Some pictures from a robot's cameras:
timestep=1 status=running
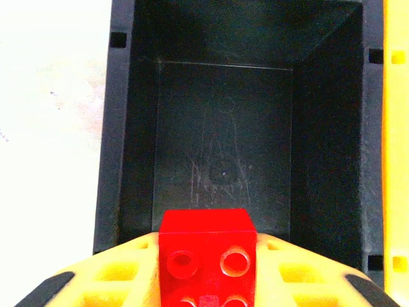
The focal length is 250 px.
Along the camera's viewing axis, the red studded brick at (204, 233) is 3.0 inches out.
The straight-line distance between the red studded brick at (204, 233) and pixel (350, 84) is 3.8 inches.
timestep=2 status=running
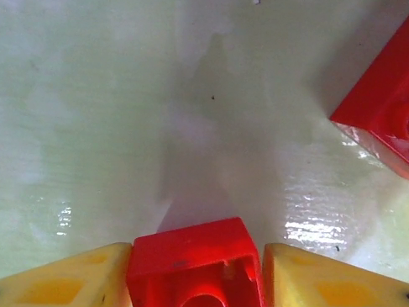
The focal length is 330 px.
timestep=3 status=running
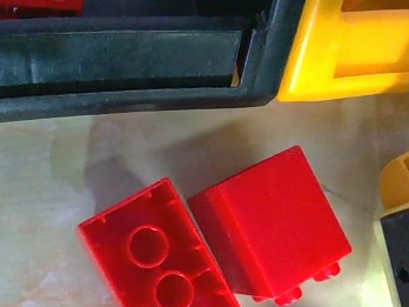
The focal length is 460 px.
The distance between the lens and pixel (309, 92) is 6.1 inches.
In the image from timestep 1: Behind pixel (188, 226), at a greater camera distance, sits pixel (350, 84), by 1.4 inches.
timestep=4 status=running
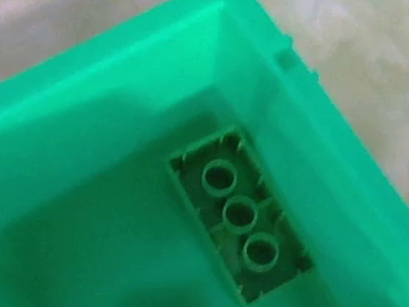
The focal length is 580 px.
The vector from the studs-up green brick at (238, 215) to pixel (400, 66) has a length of 4.3 inches.
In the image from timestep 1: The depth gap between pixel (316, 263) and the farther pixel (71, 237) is 4.2 inches.
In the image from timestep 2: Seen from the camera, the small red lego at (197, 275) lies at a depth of 3.2 inches.
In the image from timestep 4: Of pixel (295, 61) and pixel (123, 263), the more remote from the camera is pixel (123, 263).
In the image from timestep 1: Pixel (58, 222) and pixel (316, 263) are 6.7 inches apart.
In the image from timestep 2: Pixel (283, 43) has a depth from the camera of 3.6 inches.
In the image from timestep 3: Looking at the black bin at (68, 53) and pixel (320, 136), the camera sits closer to the black bin at (68, 53).
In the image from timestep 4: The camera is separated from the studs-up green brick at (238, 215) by 8.5 inches.
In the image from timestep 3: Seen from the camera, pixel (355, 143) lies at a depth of 7.8 inches.
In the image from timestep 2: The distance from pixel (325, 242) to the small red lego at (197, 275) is 1.9 inches.
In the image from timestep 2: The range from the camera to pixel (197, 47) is 3.5 inches.
